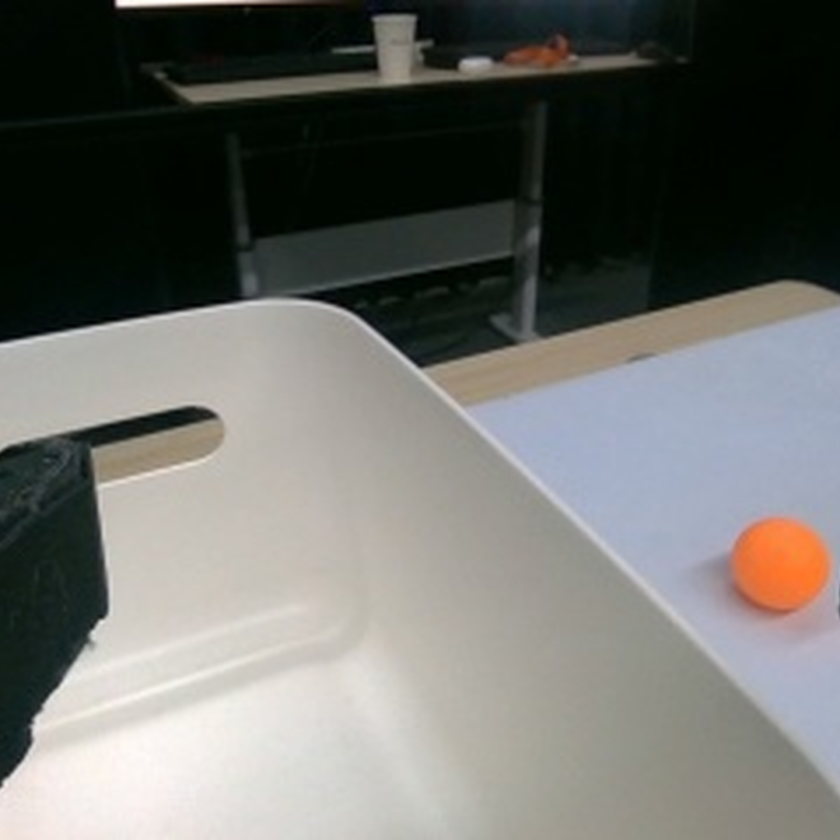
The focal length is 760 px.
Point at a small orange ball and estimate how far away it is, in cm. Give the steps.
Pixel: (778, 554)
Endpoints: (733, 565), (827, 565)
Size in pixels = 827 − 733 = 94 px
Real size ≈ 3.9 cm
Distance from the camera = focal length × real size ÷ size in pixels = 760 × 3.9 ÷ 94 = 31.5 cm
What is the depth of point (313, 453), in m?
0.306
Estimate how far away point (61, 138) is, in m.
1.138
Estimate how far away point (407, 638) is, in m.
0.293
